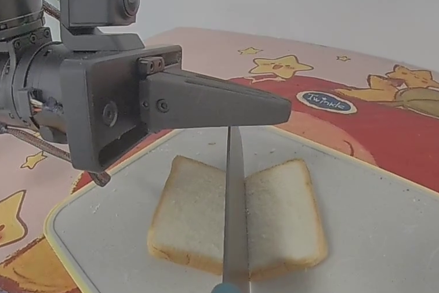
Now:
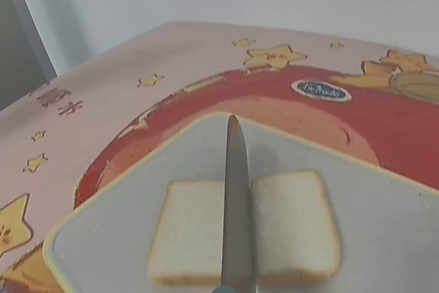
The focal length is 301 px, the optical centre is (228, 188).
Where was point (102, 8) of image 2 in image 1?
hidden
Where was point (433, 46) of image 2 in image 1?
out of view
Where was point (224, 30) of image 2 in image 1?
[232, 38]
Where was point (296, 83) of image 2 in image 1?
[302, 94]
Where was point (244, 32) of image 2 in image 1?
[251, 42]
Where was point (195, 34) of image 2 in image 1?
[202, 41]
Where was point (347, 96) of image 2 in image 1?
[352, 108]
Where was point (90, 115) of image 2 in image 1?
hidden
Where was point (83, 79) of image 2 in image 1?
hidden
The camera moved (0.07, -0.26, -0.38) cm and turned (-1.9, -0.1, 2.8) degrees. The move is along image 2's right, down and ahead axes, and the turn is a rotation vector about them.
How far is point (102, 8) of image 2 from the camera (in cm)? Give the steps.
In image 1: hidden, so can't triangulate
Depth by eye ≈ 71.2 cm
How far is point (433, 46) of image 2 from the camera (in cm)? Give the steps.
In image 1: out of view, so can't triangulate
Depth by eye ≈ 33.4 cm
